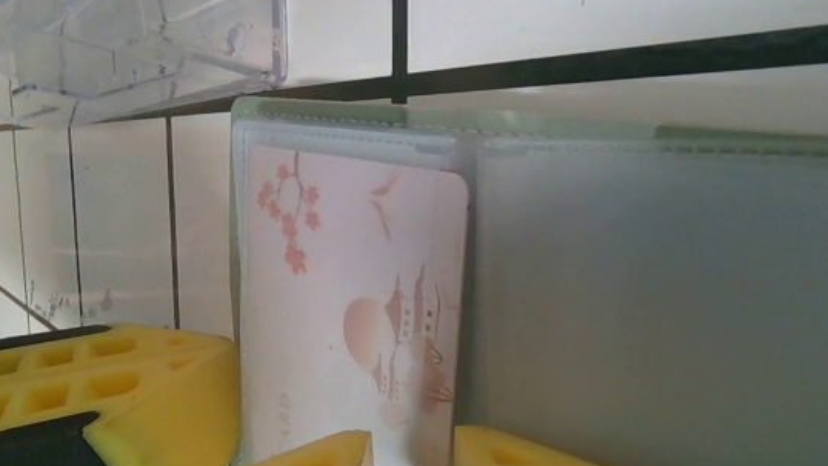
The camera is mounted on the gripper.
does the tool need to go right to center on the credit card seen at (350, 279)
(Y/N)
N

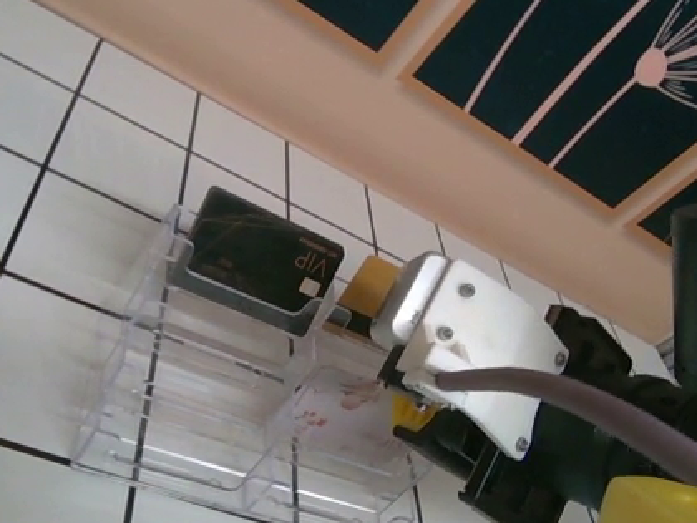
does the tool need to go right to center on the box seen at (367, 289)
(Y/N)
Y

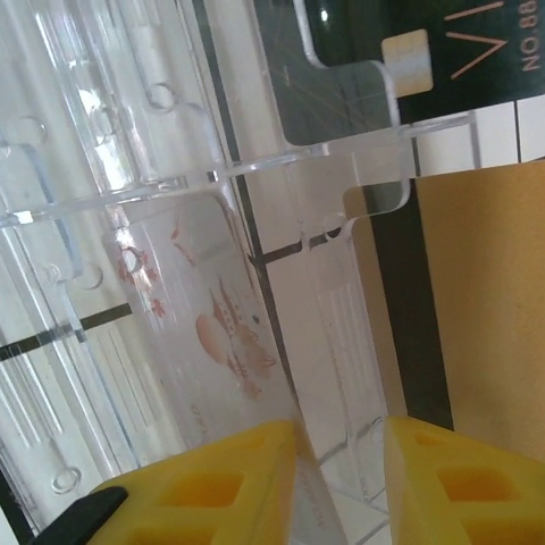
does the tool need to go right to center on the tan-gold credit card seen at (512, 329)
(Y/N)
Y

